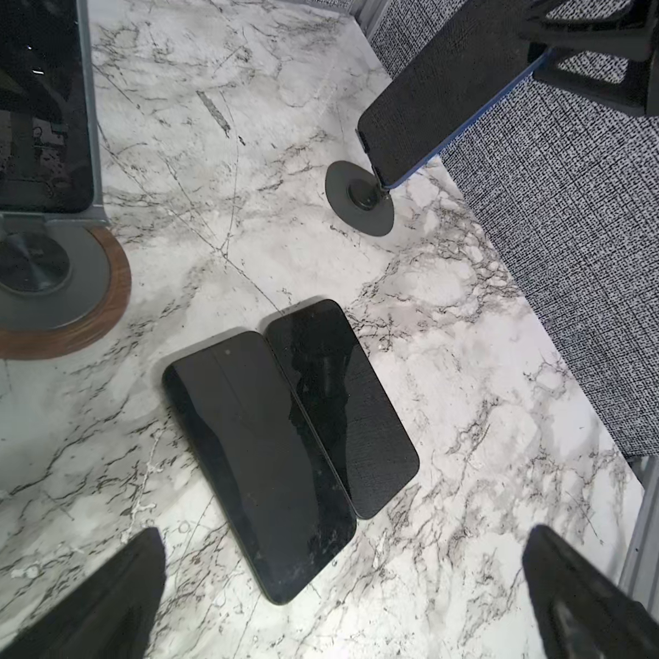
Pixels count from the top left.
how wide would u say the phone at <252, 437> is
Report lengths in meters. 0.070 m
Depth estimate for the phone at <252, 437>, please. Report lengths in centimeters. 23.0 cm
